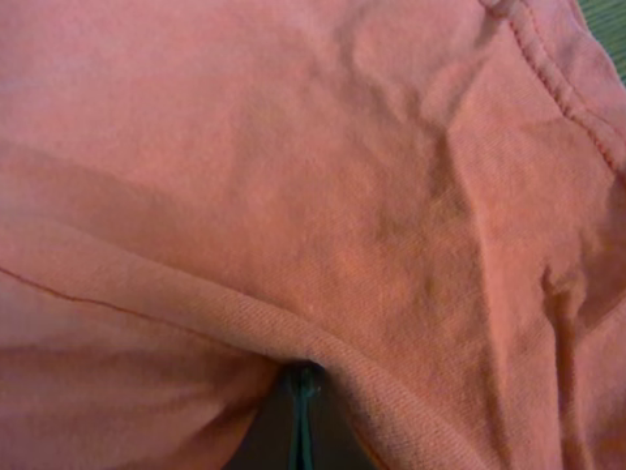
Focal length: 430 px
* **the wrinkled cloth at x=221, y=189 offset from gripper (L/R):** left: 0.021 meters
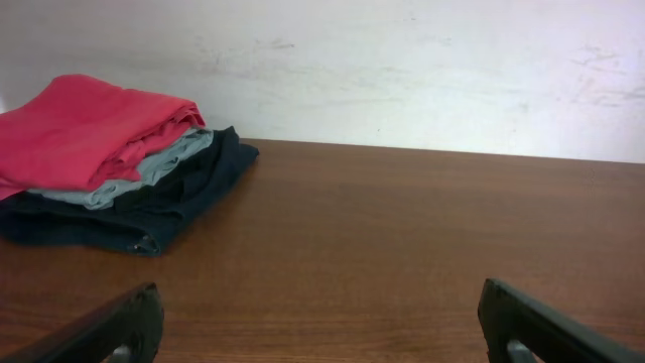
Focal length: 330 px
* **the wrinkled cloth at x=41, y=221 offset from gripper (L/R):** left: 0.299 meters
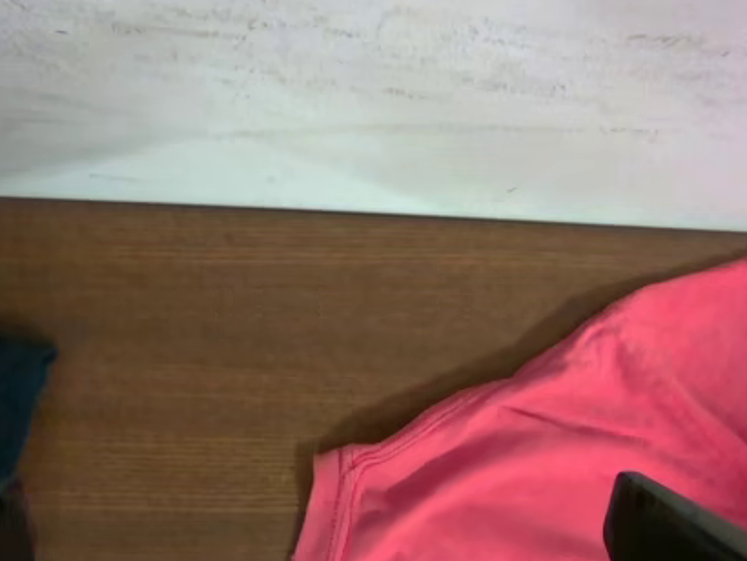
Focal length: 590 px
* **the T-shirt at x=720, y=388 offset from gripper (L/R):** right: 0.213 meters
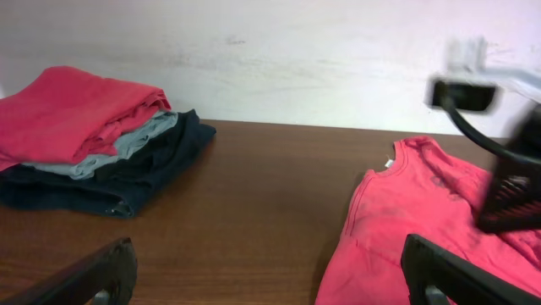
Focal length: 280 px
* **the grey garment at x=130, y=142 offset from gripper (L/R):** left: 0.206 meters
